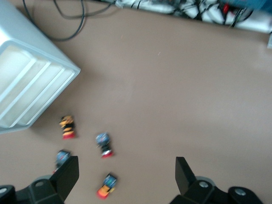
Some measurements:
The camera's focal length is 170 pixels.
The approach-axis offset between the TCP and the white slotted rack at (29, 89) is 28 cm.
The planar move that aligns the end effector with the white slotted rack at (29, 89) is 28 cm left and 8 cm up.
